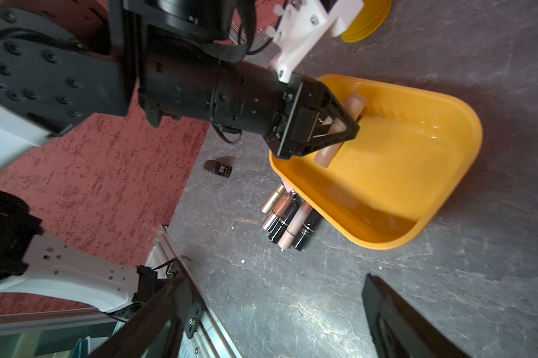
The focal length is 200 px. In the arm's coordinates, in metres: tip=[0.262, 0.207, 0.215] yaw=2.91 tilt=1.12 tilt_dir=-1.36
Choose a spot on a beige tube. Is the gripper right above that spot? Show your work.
Beige tube: pixel (354, 105)
Where the gripper would land: (394, 290)
Gap right in the image: about 0.027 m (measured in the arm's xy plane; from this camera angle, the point appears left of the landing spot)
Gap up in the image: about 0.175 m
Image right, in the arm's axes = (cos(yaw), sin(yaw)) = (cos(2.91), sin(2.91)) = (-0.973, 0.230)
Image up, in the arm's axes = (-sin(yaw), cos(yaw)) = (-0.230, -0.973)
Move = gap right * image right + gap up * image up = 0.027 * (-0.973, 0.230) + 0.175 * (-0.230, -0.973) = (-0.067, -0.164) m
Goal = tip + move = (0.262, 0.207) + (-0.067, -0.164) = (0.195, 0.043) m
Length of the move = sqrt((-0.067)^2 + (-0.164)^2) = 0.177 m
Lined up (within 0.02 m)? 0.177 >= 0.02, so no
